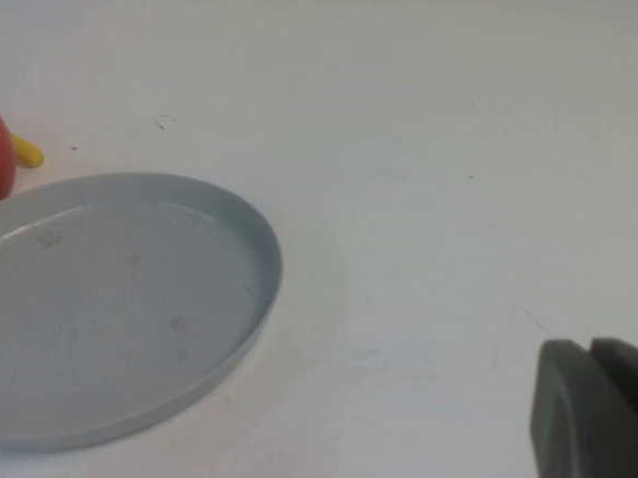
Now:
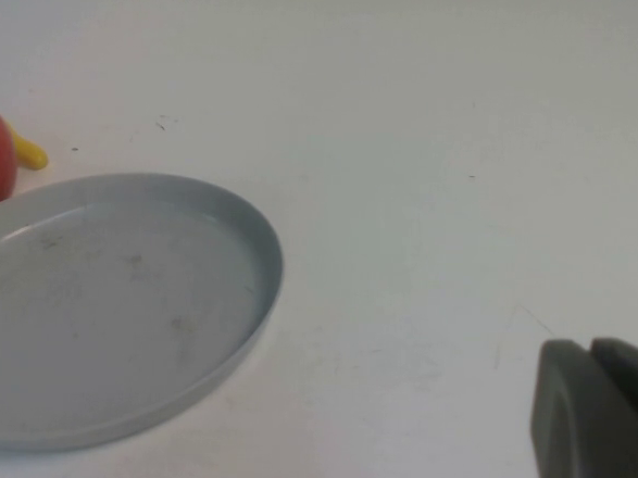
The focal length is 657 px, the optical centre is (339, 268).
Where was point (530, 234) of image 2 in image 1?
[528, 234]
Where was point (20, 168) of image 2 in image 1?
[18, 168]
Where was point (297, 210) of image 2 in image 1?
[295, 210]
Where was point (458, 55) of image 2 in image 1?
[456, 56]
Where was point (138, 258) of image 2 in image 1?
[136, 257]
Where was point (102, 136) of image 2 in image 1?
[100, 135]
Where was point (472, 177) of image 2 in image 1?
[470, 178]
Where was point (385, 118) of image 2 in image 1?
[383, 119]
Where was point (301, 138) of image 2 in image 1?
[299, 138]
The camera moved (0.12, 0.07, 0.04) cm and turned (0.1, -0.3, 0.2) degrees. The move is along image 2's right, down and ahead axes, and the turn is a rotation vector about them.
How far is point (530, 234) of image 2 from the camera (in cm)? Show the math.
In image 1: (528, 234)
Lens distortion: small
Corrected for the turn = (528, 234) rotated by (-0.1, 0.3, -0.2) degrees = (532, 234)
Disparity in x = 532 - 530 = 2 px, too small to triangulate
Depth by eye ~ 38.7 cm
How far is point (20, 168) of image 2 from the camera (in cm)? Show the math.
In image 1: (18, 168)
Lens distortion: small
Corrected for the turn = (18, 168) rotated by (-0.1, 0.3, -0.2) degrees = (22, 171)
Disparity in y = 171 - 168 = 3 px, too small to triangulate
Depth by eye ~ 44.5 cm
